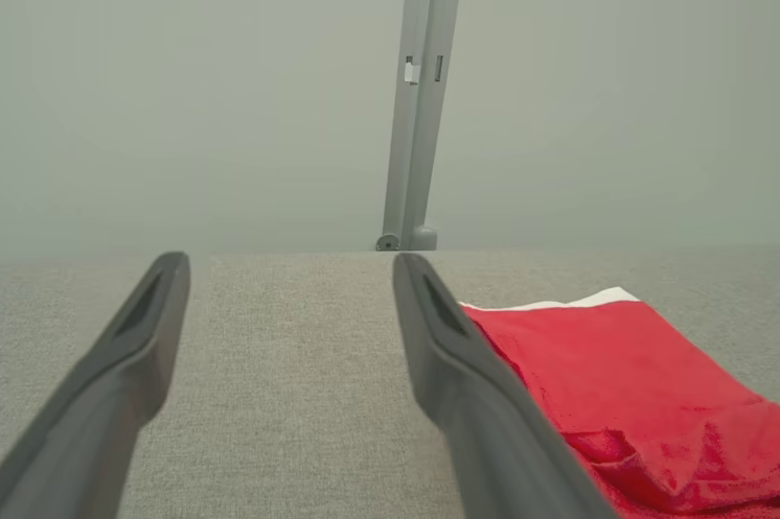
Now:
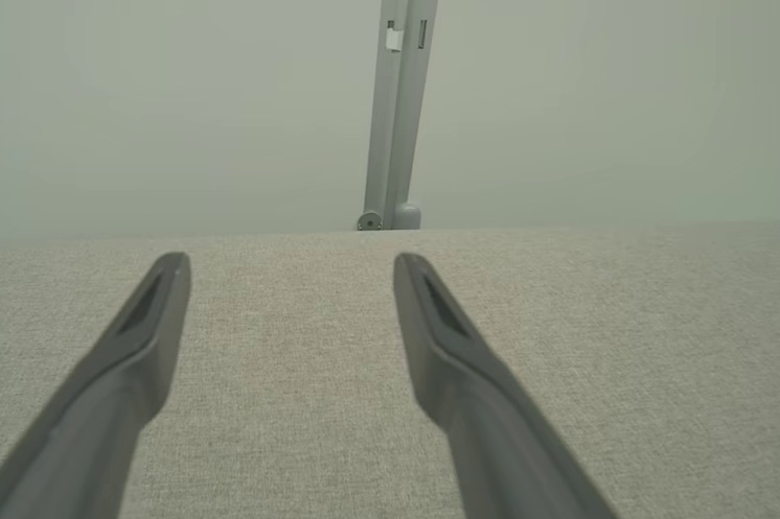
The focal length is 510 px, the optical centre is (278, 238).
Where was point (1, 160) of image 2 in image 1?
[44, 182]
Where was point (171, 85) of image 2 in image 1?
[204, 114]
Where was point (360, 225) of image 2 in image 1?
[379, 246]
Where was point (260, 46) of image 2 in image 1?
[287, 79]
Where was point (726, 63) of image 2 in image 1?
[730, 94]
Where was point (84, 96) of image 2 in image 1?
[123, 124]
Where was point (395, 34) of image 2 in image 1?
[413, 68]
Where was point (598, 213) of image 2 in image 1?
[609, 237]
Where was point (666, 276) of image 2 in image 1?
[667, 295]
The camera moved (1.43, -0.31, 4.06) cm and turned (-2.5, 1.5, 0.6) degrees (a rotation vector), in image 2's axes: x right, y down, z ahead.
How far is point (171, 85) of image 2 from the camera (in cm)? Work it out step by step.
In image 1: (204, 114)
Lens distortion: small
Corrected for the turn = (204, 114) rotated by (2.5, -1.5, -0.6) degrees = (188, 90)
Parallax in x = 188 - 171 = 17 px
Pixels from centre = 188 - 278 = -90 px
Depth = (focal length · move right - pixels from centre · move ahead) / parallax = (510 · 1.43 - (-90) · 4.06) / 17 = (729.3 - (-365.4)) / 17 = 1094.7 / 17 = 64.4 cm
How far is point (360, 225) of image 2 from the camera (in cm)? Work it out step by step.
In image 1: (379, 246)
Lens distortion: small
Corrected for the turn = (379, 246) rotated by (2.5, -1.5, -0.6) degrees = (365, 223)
Parallax in x = 365 - 360 = 5 px, too small to triangulate
Depth ≈ 76.0 cm
